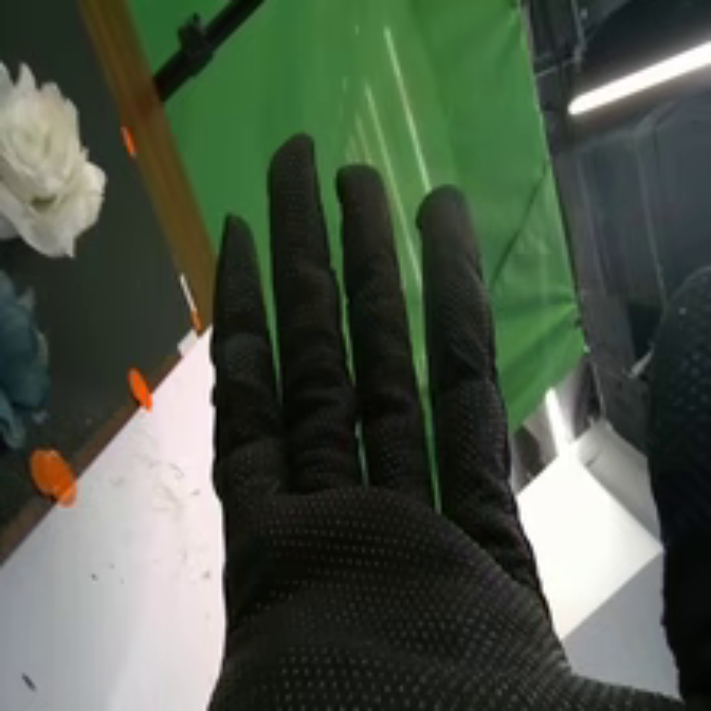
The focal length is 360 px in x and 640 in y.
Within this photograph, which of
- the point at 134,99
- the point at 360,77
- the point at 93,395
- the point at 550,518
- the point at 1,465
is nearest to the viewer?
the point at 1,465

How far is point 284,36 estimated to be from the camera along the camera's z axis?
125.0 cm

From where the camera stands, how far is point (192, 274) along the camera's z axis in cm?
41.3

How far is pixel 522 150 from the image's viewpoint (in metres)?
1.461

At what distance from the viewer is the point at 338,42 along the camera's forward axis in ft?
4.195

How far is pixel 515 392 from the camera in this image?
1569 millimetres

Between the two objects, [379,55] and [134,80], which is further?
[379,55]

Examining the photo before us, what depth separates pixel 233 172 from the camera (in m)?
1.274

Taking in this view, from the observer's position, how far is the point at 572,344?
158.9cm

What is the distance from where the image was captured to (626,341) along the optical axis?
2735 millimetres

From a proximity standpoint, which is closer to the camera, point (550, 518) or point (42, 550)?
point (42, 550)

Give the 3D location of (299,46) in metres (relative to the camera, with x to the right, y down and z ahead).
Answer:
(-0.208, -0.610, 1.262)

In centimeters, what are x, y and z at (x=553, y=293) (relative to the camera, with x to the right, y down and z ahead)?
(83.6, -14.3, 152.9)

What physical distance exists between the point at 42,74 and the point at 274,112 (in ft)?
3.533

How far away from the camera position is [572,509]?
306.1 centimetres

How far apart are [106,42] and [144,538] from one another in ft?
1.086

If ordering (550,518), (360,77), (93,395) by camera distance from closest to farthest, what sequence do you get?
(93,395)
(360,77)
(550,518)

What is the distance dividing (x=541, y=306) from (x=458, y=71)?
655mm

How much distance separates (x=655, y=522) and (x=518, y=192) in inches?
86.67

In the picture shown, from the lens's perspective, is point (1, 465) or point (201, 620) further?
point (201, 620)

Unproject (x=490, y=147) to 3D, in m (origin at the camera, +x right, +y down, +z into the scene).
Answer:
(0.535, -0.470, 1.453)

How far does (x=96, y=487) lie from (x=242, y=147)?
1191mm

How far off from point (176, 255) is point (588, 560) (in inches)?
129.22
